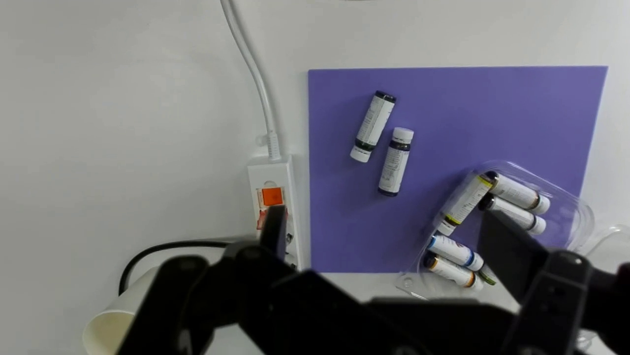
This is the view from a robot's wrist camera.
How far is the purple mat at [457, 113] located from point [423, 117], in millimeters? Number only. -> 39
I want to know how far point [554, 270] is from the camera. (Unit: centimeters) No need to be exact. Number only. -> 11
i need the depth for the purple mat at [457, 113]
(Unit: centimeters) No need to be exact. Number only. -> 41
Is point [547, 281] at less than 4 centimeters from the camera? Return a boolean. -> false
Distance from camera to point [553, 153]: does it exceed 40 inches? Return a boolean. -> false
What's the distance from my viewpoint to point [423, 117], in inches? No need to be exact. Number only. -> 16
